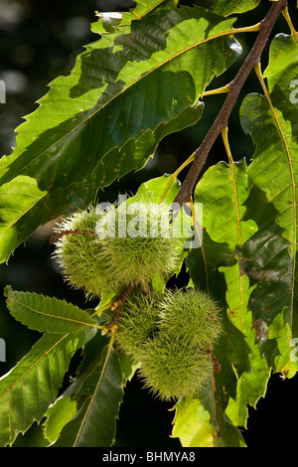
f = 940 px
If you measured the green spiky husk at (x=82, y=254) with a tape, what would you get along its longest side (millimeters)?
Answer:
Roughly 49 mm
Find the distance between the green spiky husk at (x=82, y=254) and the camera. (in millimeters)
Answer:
Roughly 554 mm
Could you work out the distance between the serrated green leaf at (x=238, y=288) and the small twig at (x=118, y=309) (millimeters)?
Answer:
Roughly 92 mm
